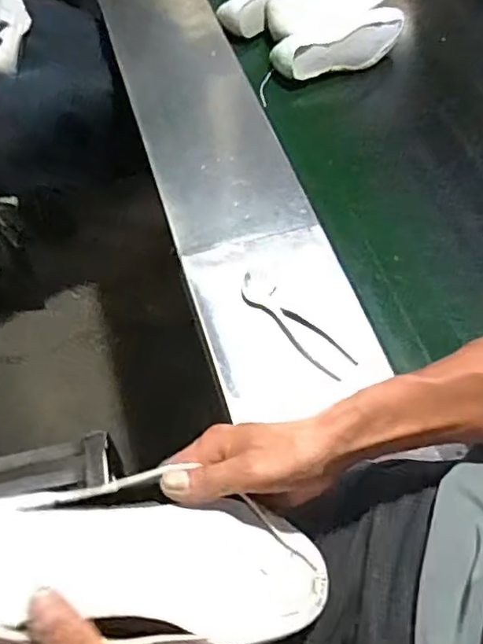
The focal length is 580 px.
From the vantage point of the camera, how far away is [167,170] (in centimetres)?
91.1

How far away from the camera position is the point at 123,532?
0.395 meters

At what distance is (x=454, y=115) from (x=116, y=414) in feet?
3.518

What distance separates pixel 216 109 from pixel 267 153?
0.441 feet

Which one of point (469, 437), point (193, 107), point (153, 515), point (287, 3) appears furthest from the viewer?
point (287, 3)

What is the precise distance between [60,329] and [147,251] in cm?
31.4

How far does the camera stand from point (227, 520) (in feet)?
1.400

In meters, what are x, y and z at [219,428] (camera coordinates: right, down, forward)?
(-0.017, 0.080, 0.448)

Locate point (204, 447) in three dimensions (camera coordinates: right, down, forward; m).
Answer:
(-0.028, 0.093, 0.440)

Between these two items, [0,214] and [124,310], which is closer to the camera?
[0,214]

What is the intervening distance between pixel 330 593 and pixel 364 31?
1.001m

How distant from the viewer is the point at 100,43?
120.3cm

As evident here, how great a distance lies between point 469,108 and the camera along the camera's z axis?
3.670 ft

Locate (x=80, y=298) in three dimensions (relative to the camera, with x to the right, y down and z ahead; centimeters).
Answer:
(-44.0, -6.7, 156.9)

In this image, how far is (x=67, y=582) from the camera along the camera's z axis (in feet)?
1.219

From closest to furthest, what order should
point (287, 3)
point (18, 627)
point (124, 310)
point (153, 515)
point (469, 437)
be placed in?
point (18, 627)
point (153, 515)
point (469, 437)
point (287, 3)
point (124, 310)

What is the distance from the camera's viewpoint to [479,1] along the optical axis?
1199mm

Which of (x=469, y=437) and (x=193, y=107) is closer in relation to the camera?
(x=469, y=437)

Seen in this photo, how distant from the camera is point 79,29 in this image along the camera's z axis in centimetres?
117.4

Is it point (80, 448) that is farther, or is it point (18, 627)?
point (80, 448)

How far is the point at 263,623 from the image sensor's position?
0.421 metres

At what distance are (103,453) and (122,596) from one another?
2.551ft

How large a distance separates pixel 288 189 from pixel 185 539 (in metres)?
0.628
